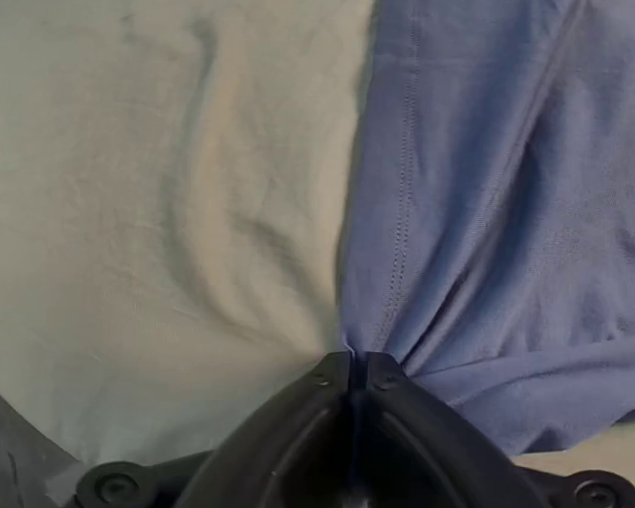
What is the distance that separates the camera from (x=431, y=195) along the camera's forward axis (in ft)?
0.392

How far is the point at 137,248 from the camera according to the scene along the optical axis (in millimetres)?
136

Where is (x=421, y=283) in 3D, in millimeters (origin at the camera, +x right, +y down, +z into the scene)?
(36, 11, 116)

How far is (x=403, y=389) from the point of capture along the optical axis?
0.083m

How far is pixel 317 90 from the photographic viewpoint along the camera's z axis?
0.135 m

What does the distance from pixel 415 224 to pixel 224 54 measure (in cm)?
12.6

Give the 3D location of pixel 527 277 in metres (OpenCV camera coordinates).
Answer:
(0.076, 0.011, 0.108)

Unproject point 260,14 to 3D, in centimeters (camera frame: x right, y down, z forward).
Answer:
(-3.6, -12.6, 15.1)

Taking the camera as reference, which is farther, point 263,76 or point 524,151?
point 263,76

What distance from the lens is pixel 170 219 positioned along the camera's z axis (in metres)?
0.135

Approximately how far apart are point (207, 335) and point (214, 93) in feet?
0.350

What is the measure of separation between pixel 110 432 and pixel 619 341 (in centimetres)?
22.3

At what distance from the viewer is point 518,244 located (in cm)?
11.2

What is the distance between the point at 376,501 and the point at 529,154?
0.140 metres

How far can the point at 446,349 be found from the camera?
11.2cm

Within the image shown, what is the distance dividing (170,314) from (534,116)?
0.173 m

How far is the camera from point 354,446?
92 millimetres

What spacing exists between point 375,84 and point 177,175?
95 millimetres

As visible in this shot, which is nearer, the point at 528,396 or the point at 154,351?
the point at 528,396

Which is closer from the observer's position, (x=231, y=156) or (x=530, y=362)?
(x=530, y=362)

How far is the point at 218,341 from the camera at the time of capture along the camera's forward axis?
0.123 m
